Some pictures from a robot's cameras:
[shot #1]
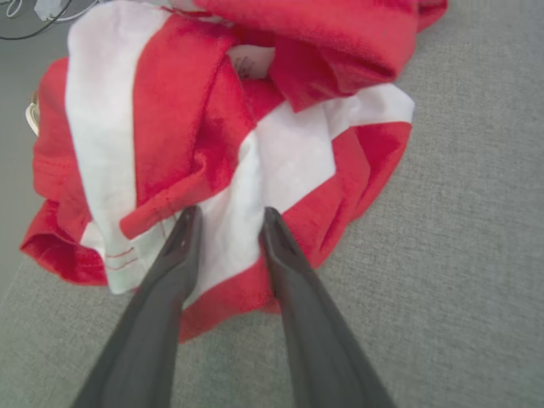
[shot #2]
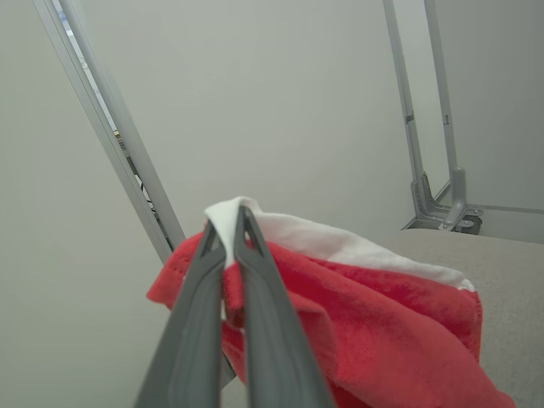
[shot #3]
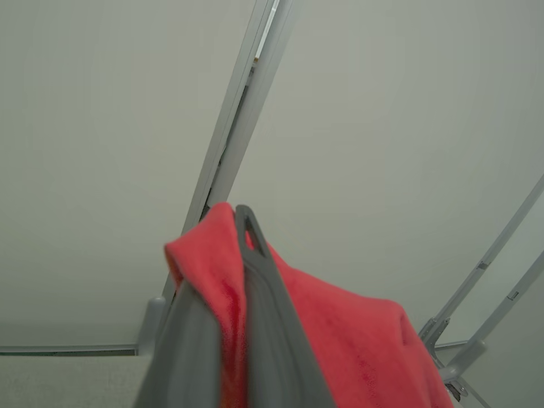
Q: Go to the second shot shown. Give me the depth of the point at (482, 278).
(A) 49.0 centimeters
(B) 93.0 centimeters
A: A
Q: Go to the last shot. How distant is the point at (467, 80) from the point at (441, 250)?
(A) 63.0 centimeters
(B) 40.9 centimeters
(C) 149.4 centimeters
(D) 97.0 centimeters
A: B
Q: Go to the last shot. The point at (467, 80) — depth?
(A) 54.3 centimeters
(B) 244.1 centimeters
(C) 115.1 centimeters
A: A
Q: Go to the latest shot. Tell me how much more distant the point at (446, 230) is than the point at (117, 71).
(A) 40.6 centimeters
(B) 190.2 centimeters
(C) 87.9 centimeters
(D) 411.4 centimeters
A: A
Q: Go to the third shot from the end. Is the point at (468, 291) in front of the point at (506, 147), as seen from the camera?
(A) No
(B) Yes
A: B
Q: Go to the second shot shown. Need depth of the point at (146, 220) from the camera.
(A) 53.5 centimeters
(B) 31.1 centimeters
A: A
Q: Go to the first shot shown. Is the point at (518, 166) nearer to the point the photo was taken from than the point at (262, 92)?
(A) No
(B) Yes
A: A
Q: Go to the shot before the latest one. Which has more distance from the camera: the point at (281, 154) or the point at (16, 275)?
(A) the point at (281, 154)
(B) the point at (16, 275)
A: A
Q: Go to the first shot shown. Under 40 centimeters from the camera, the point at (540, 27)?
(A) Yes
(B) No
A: A
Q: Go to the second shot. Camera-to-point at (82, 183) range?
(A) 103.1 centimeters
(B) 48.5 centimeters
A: B
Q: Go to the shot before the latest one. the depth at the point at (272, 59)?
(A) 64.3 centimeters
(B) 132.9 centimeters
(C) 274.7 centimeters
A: A
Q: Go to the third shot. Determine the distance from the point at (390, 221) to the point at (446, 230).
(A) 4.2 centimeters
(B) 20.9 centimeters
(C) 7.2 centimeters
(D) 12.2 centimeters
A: B
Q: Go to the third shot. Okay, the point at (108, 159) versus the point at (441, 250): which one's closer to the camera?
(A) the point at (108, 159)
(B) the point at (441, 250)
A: A
